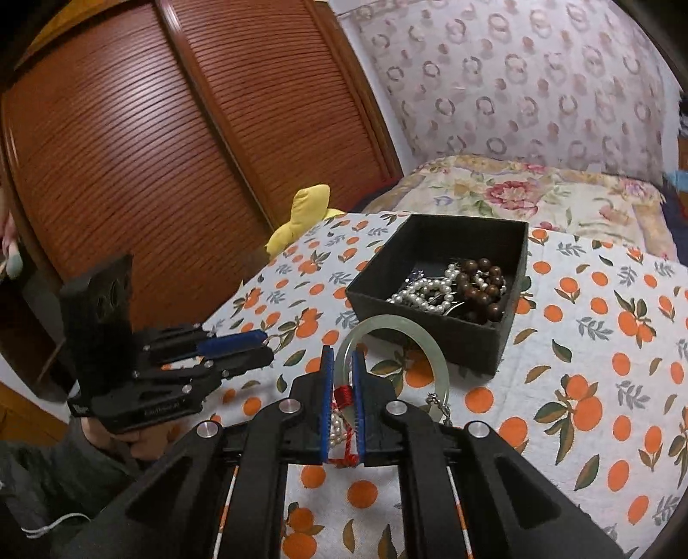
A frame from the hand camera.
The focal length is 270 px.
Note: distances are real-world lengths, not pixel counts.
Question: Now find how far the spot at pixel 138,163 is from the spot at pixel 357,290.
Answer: roughly 0.815m

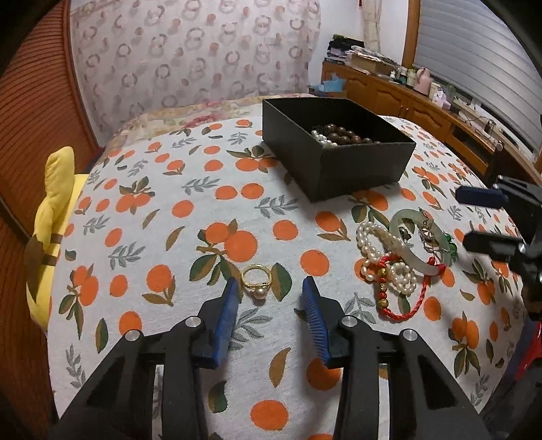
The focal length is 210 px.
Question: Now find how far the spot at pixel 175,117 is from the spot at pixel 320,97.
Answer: roughly 1.129m

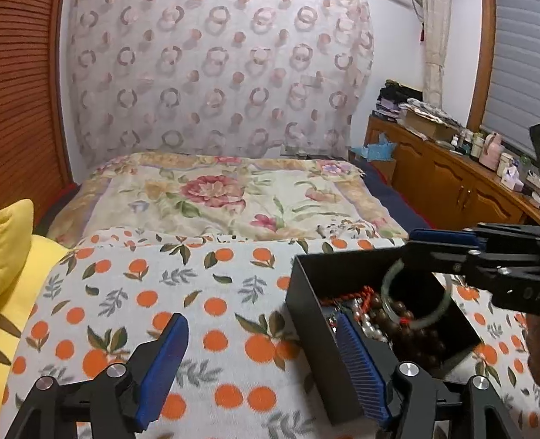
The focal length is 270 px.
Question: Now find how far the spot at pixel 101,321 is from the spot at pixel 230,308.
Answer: roughly 0.122m

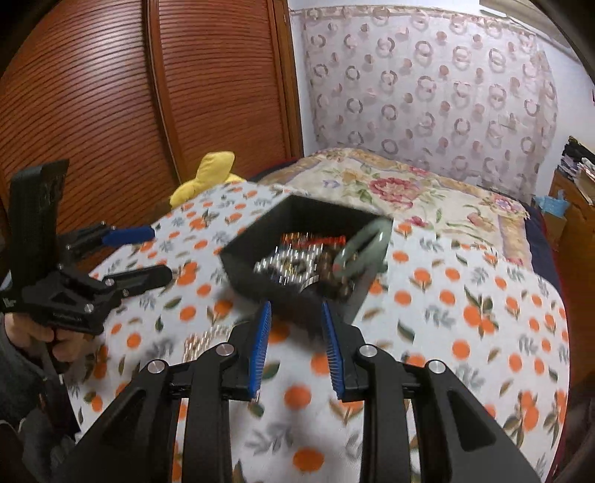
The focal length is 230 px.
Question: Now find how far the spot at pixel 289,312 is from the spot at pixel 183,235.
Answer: roughly 0.245m

